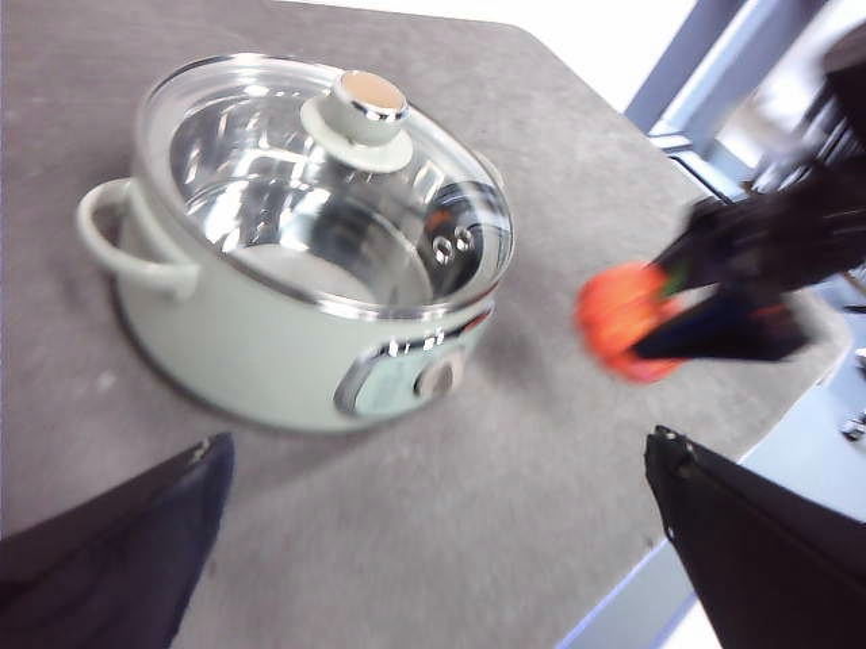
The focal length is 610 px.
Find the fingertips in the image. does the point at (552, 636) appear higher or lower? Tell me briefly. The point at (552, 636) is lower in the image.
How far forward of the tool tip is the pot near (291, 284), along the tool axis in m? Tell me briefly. It's 0.183 metres.
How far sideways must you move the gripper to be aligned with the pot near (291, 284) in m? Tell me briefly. 0.076 metres left, roughly.
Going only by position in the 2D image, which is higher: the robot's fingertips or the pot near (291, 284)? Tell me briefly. The pot near (291, 284) is higher in the 2D image.
